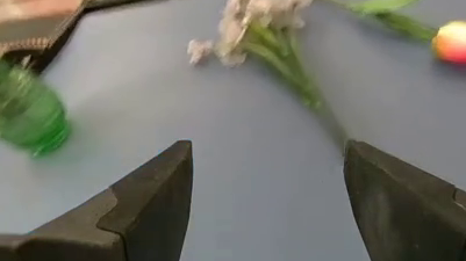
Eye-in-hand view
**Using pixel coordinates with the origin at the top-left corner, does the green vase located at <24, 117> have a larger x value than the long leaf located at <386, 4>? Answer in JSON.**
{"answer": "no"}

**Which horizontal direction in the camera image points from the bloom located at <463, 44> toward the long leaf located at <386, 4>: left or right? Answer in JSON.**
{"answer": "left"}

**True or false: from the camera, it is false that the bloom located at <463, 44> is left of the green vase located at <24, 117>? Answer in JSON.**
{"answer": "true"}

